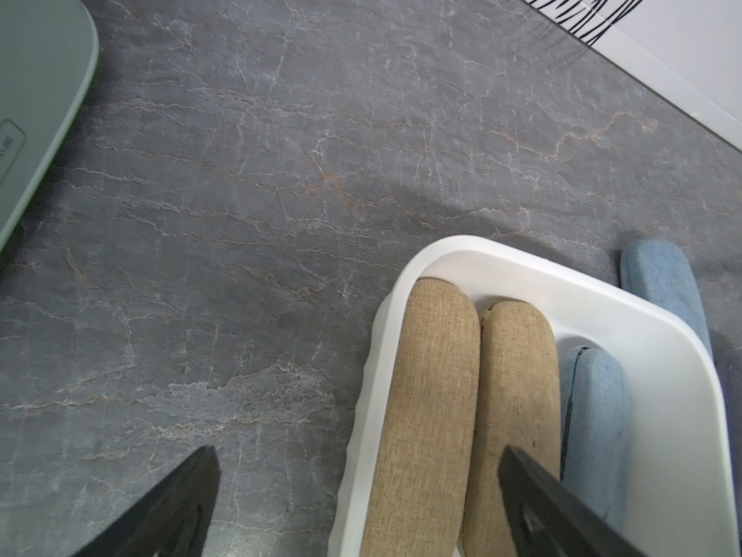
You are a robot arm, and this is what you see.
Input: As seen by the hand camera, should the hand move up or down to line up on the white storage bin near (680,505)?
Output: down
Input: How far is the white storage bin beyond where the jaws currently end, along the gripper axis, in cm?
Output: 6.1 cm
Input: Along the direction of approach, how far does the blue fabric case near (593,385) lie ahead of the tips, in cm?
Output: 10.6 cm
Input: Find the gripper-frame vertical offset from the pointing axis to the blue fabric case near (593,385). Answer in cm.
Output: 7.6 cm down
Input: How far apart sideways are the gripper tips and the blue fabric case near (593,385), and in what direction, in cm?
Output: 16.8 cm to the right
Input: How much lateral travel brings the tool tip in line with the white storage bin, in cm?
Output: 21.7 cm to the right
